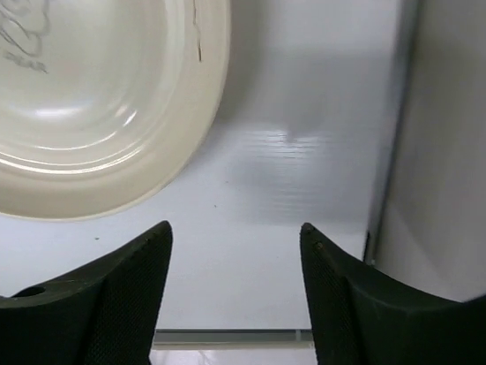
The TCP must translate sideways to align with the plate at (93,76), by seven centimetres left.
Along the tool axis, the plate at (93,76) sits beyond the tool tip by seven centimetres.
